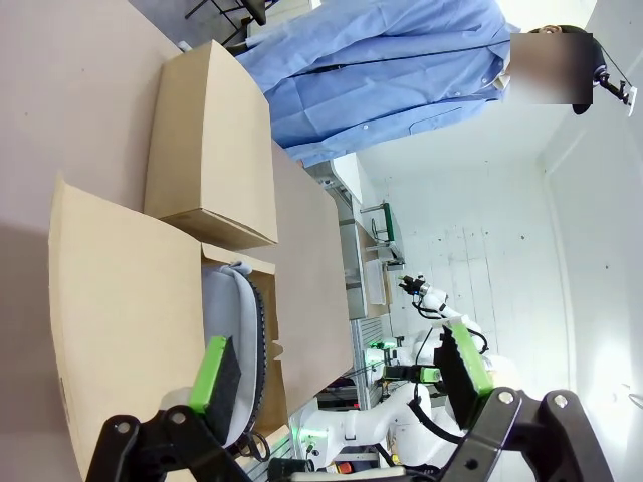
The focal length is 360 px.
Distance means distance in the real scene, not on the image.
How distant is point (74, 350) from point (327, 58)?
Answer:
28.8 inches.
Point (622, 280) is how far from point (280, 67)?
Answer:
117.1 inches.
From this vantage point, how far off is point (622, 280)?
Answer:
86.1 inches.
